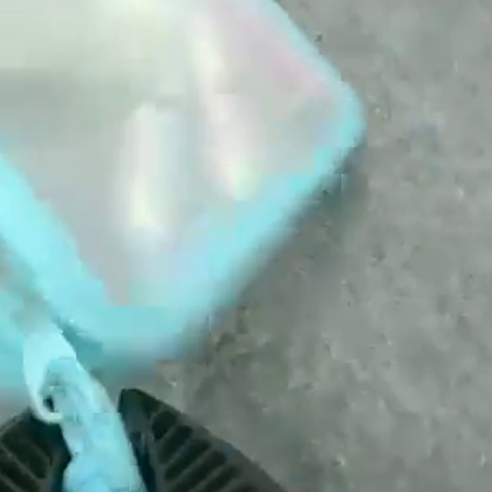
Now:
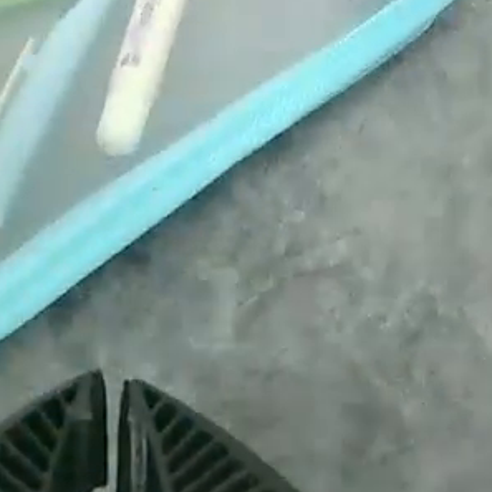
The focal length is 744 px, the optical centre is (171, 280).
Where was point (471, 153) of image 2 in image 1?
[361, 246]
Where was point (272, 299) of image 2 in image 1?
[216, 380]
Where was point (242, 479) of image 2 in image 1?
on the gripper
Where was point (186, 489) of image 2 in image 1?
on the gripper
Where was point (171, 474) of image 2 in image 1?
on the gripper
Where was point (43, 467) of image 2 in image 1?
on the gripper
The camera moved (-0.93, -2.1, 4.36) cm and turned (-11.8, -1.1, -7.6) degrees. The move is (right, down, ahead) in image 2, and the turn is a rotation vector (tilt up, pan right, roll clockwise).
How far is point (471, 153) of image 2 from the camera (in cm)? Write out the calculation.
Match in image 1: (361, 246)
Lens distortion: small
Corrected for the turn = (361, 246) rotated by (11.8, 1.1, 7.6) degrees = (395, 116)
Disparity in x = 395 - 471 = -76 px
Pixels from centre = 395 - 171 = 224 px
Depth = (focal length * move right - pixels from centre * move ahead) / disparity = (744 * (-0.93) - 224 * 4.36) / (-76) = (-691.92 - 976.64) / (-76) = -1668.56 / (-76) = 22.0 cm
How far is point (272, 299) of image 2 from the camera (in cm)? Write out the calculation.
Match in image 1: (216, 380)
Lens distortion: small
Corrected for the turn = (216, 380) rotated by (11.8, 1.1, 7.6) degrees = (227, 233)
Disparity in y = 233 - 299 = -66 px
Pixels from centre = 233 - 280 = -47 px
Depth = (focal length * move down - pixels from centre * move ahead) / disparity = (744 * (-2.1) - (-47) * 4.36) / (-66) = (-1562.4 - (-204.92)) / (-66) = -1357.48 / (-66) = 20.6 cm
